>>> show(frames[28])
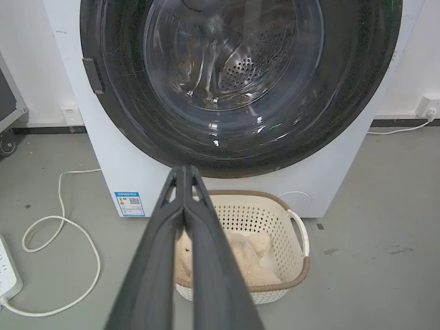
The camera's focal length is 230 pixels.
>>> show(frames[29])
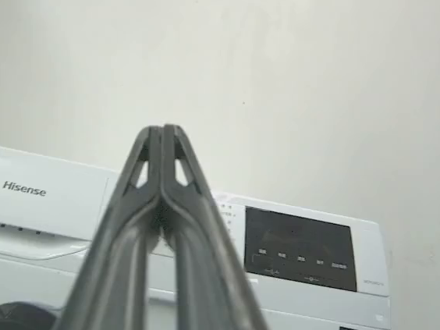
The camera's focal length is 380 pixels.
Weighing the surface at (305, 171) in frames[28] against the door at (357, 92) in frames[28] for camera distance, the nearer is the door at (357, 92) in frames[28].
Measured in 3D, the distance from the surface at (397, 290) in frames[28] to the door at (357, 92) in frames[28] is 49.8 cm.
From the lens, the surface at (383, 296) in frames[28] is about 56.0 cm away.
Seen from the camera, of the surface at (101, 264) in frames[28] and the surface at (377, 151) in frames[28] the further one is the surface at (377, 151) in frames[28].
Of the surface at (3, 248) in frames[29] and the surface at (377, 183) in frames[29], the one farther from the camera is the surface at (377, 183) in frames[29].
